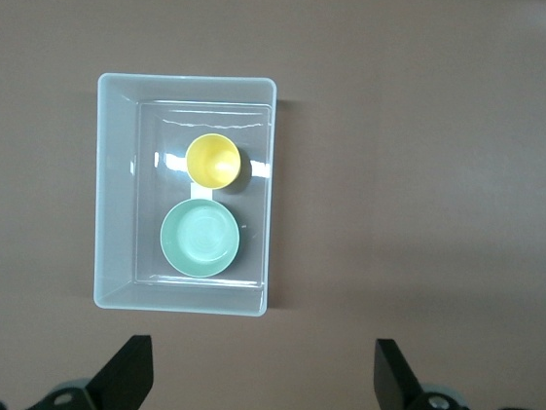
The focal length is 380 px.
**Where along the depth axis is the surface at (x=476, y=173), counting from the camera, in inches? Leave out the unit.**
23.0

**What depth does the camera see the surface at (x=418, y=47) at, in inches? Leave out the unit.**
23.1

**Is the surface at (x=220, y=214) less than 10 inches away from where the picture was taken?**
No.

**Looking at this photo, what's the depth of the surface at (x=10, y=368), in inches? Leave out the unit.**
25.1

**How much distance lies between the surface at (x=220, y=214) and the surface at (x=402, y=231), point to point, in inches? Leave out the unit.**
11.5

**Roughly how far is the surface at (x=430, y=175) from the surface at (x=10, y=368) in the actual scene, in inches? Leave out the unit.**
30.0

**Give the depth of the surface at (x=430, y=175) relative to the camera. Measure in inches. Leave out the unit.**
23.2

